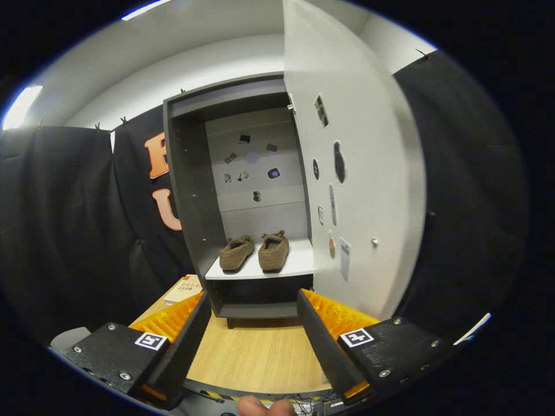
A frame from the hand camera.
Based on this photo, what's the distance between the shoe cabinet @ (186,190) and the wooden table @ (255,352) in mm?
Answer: Estimated: 632mm.
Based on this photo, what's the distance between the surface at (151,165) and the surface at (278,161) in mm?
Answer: Estimated: 674mm.
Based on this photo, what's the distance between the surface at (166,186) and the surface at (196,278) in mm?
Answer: Estimated: 550mm.
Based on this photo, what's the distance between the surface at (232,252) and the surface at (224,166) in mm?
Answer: Estimated: 402mm.
